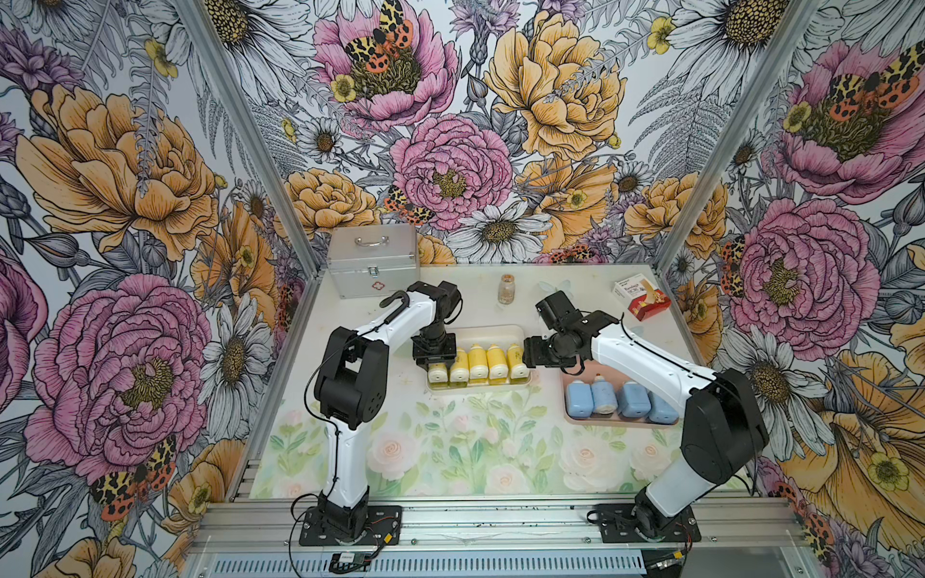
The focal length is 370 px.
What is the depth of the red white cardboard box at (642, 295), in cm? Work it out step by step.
Endpoints: (628, 276), (656, 314)
Physical span ≈ 14.5 cm
Span in the image = √((656 − 628)² + (314 − 276)²) = 47 px
Distance from the camera = focal length × physical span ÷ span in the image = 370 × 14.5 ÷ 47 = 114.1 cm
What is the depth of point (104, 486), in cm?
56.4
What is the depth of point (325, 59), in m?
0.81
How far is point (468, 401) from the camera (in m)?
0.94
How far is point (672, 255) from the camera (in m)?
1.21
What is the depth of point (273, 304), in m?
1.04
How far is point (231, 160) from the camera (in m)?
0.86
